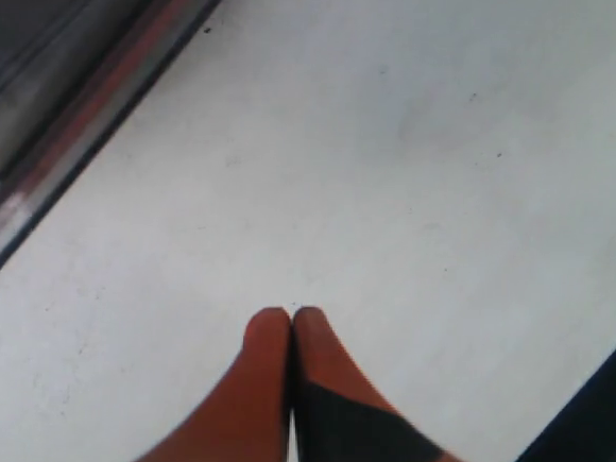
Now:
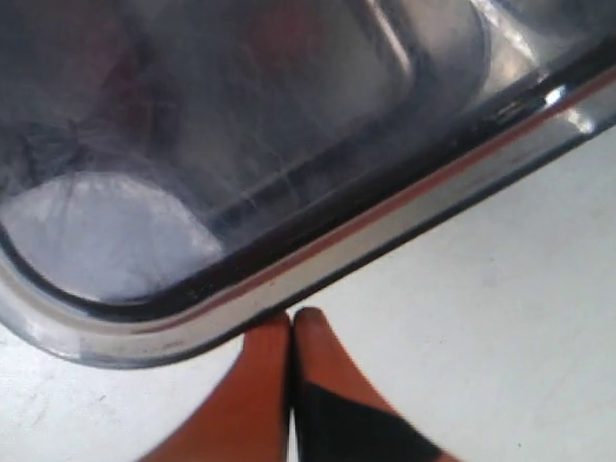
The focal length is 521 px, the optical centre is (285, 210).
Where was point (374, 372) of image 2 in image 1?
[146, 272]
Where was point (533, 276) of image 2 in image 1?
[277, 146]
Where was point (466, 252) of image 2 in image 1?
[209, 134]
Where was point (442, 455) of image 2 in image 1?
on the gripper
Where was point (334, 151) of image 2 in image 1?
[40, 46]
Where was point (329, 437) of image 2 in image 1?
on the gripper
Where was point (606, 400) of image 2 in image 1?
[363, 248]
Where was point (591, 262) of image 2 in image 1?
[325, 124]
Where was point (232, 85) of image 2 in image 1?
out of view
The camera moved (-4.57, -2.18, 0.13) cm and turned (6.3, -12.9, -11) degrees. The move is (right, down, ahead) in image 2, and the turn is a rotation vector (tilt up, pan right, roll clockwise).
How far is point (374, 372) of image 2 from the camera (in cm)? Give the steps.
Match in image 1: (146, 272)
Lens distortion: small
Corrected for the turn = (146, 272) rotated by (-6.3, 12.9, 11) degrees = (250, 311)
Parallax in x = 250 - 374 = -124 px
Pixels from centre = 250 - 285 = -35 px
Depth = (focal length * move right - pixels from centre * move ahead) / parallax = (521 * (-4.57) - (-35) * 0.13) / (-124) = (-2380.97 - (-4.55)) / (-124) = -2376.42 / (-124) = 19.2 cm
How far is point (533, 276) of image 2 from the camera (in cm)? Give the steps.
Match in image 1: (277, 146)
Lens distortion: small
Corrected for the turn = (277, 146) rotated by (-6.3, 12.9, 11) degrees = (402, 214)
Parallax in x = 402 - 533 = -131 px
Pixels from centre = 402 - 285 = 117 px
Depth = (focal length * move right - pixels from centre * move ahead) / parallax = (521 * (-4.57) - 117 * 0.13) / (-131) = (-2380.97 - 15.21) / (-131) = -2396.18 / (-131) = 18.3 cm
